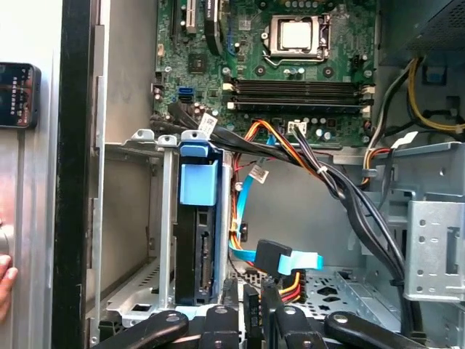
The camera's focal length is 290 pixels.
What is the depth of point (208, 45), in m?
0.279
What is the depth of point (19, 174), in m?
0.357
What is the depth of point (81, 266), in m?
0.173
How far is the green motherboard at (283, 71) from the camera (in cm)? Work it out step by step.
Physical size ~ 24.1 cm
Opposite edges: (156, 69), (373, 74)
Size in pixels = sqrt((373 - 156)**2 + (74 - 69)**2) = 217 px
Distance from the camera = focal length * physical size / size in pixels = 290 * 24.1 / 217 = 32.2 cm
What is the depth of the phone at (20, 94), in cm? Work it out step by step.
Physical size ~ 7.8 cm
Opposite edges: (20, 63), (20, 128)
Size in pixels = 128 - 63 = 65 px
Distance from the camera = focal length * physical size / size in pixels = 290 * 7.8 / 65 = 34.8 cm
